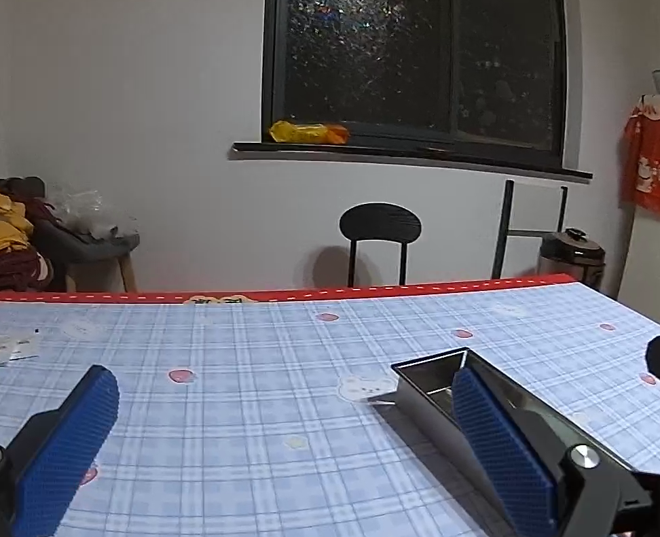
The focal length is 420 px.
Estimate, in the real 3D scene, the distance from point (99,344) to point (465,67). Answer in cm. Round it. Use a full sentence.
A string stretched from point (99,344) to point (465,67) would measure 162 centimeters.
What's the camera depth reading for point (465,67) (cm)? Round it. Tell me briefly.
Point (465,67) lies at roughly 149 centimeters from the camera.
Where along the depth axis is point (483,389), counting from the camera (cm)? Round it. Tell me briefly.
The camera depth at point (483,389) is 9 centimeters.
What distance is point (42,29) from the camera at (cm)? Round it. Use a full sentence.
From where the picture was taken, point (42,29) is about 94 centimeters away.
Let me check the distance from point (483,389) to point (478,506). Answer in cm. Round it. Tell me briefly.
The estimated distance from point (478,506) to point (483,389) is 24 centimeters.
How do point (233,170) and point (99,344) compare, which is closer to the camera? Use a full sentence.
Point (233,170) and point (99,344) differ in depth, and the closer of them is point (99,344).
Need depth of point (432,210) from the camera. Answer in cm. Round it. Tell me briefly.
The depth of point (432,210) is 150 centimeters.
